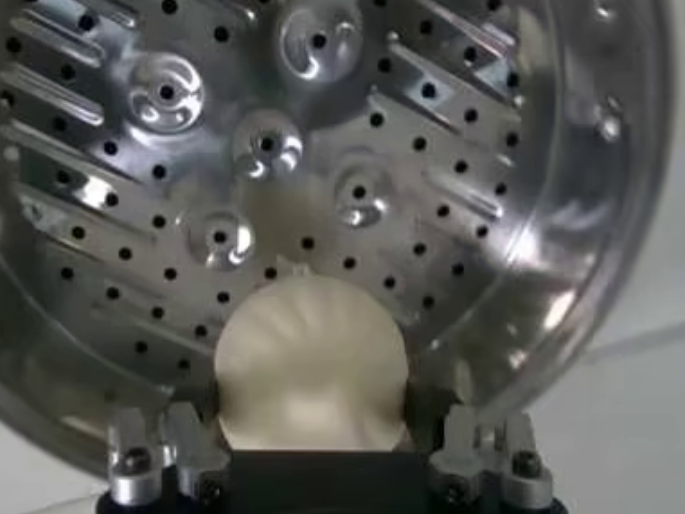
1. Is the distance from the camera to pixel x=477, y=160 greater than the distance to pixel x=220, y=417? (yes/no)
Yes
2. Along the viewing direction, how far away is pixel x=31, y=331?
26.1 cm
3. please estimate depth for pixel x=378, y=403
22.3 cm
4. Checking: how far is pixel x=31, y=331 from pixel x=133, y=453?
14.4 cm
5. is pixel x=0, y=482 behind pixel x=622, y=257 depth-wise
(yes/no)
Yes
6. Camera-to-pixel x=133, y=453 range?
15.0 cm
